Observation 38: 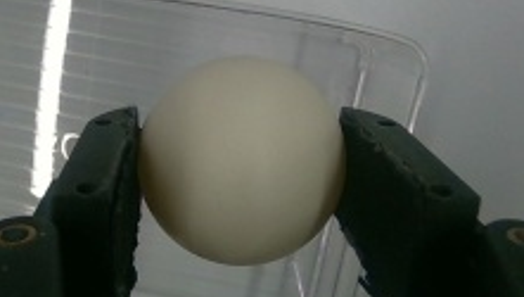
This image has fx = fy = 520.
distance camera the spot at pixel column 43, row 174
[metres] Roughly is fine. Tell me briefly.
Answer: The camera is 0.26 metres from the spot at pixel column 43, row 174.
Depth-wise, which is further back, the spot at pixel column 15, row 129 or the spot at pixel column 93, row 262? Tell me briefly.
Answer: That would be the spot at pixel column 15, row 129.
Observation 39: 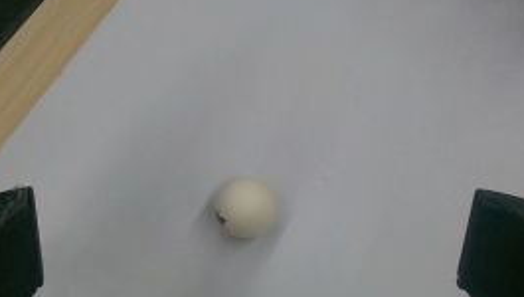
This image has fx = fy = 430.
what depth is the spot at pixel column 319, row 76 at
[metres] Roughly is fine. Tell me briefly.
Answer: 0.36 metres, roughly.
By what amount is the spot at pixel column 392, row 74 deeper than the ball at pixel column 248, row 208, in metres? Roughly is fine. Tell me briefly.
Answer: Looks like 0.09 metres.
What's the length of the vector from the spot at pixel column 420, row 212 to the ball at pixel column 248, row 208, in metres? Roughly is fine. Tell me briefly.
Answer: I get 0.12 metres.
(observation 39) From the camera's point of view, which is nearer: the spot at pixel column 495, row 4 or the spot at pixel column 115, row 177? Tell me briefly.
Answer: The spot at pixel column 115, row 177 is closest.
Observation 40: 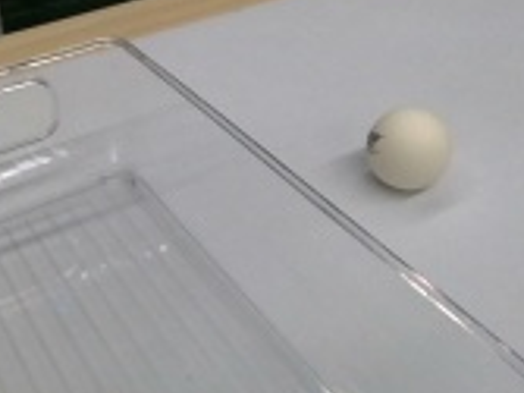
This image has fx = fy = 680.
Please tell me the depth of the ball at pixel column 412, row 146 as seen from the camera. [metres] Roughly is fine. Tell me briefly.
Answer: That's 0.33 metres.
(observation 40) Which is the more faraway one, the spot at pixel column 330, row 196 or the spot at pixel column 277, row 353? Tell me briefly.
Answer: My answer is the spot at pixel column 330, row 196.
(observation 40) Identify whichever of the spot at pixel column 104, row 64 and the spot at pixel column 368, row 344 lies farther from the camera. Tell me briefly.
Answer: The spot at pixel column 104, row 64 is further.
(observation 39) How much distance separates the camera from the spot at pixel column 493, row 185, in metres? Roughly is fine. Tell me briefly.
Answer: Its depth is about 0.31 metres.
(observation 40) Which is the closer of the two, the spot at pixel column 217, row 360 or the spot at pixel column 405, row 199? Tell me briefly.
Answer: The spot at pixel column 217, row 360 is closer to the camera.
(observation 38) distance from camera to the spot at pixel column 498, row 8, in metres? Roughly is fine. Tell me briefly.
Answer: It's 0.25 metres away.
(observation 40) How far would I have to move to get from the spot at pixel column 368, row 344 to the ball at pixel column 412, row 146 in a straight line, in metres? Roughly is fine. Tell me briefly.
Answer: Looks like 0.10 metres.
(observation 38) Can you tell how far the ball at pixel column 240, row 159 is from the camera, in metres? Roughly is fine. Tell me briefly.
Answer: I'd say 0.08 metres.
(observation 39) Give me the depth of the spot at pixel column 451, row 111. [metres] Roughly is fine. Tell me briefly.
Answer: Roughly 0.34 metres from the viewpoint.
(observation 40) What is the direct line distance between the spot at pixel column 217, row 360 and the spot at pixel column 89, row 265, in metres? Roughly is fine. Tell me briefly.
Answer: They're about 0.08 metres apart.
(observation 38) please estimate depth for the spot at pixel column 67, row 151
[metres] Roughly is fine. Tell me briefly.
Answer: Approximately 0.26 metres.
